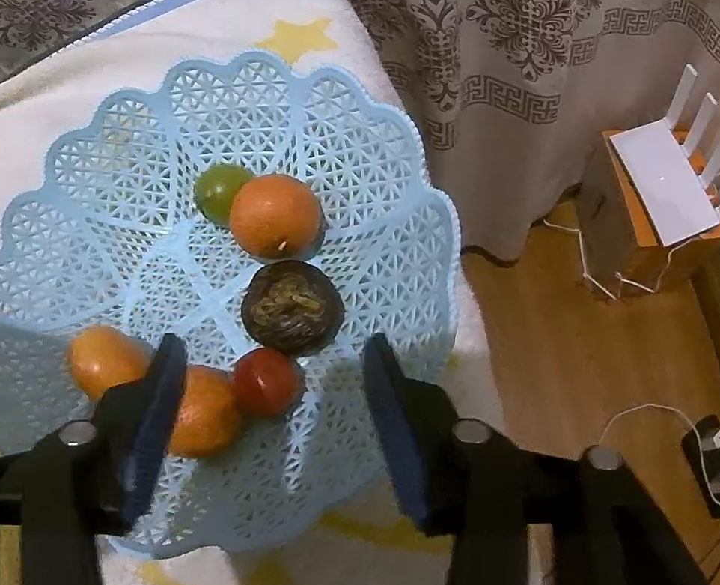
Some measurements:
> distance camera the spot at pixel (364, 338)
Looks like 0.181 m.
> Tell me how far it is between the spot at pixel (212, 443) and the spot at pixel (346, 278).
Just about 0.087 m.
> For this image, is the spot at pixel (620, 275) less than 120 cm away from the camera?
yes
